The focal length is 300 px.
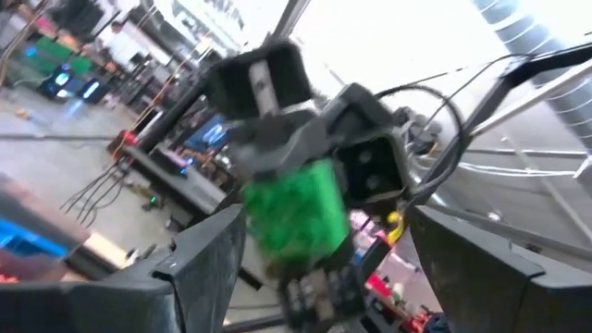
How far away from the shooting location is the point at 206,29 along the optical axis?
13.716 feet

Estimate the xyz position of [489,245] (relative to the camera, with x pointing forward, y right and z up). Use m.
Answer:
(0.072, 0.046, -0.018)

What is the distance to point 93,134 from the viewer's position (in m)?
3.850

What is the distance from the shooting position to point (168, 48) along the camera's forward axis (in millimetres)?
4328

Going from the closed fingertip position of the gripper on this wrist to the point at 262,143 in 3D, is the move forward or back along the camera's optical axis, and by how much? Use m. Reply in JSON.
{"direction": "forward", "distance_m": 0.073}

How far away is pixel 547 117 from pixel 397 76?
4.669 feet

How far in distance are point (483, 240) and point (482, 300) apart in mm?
14

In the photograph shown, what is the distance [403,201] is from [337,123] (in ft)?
0.306

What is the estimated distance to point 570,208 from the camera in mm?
2665

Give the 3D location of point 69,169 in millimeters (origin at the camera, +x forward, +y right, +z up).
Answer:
(2789, -2150, 1)

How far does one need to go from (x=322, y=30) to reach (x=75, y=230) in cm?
358.1

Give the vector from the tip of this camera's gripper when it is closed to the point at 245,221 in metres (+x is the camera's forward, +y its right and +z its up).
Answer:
(0.007, -0.031, -0.001)

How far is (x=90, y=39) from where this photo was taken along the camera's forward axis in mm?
3962

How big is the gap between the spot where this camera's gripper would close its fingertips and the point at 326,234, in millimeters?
6

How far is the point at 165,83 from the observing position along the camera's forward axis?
439.3 centimetres

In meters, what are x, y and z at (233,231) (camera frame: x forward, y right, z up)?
(0.098, -0.021, -0.020)

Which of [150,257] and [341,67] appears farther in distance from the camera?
[341,67]

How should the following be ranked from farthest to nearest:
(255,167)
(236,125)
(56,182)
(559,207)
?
1. (559,207)
2. (56,182)
3. (236,125)
4. (255,167)

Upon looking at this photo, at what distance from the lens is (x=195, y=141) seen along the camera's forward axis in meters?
1.291

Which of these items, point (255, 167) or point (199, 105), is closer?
point (255, 167)

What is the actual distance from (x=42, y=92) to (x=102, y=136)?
0.844 meters

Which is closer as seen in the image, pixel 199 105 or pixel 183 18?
pixel 199 105

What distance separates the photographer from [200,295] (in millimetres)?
77

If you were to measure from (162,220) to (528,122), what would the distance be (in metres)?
3.622

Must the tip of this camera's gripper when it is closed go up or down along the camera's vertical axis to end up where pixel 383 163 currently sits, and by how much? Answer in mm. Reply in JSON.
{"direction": "up", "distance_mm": 24}

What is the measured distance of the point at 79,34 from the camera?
3846 millimetres

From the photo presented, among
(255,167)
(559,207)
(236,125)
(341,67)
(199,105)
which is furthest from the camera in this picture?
(341,67)
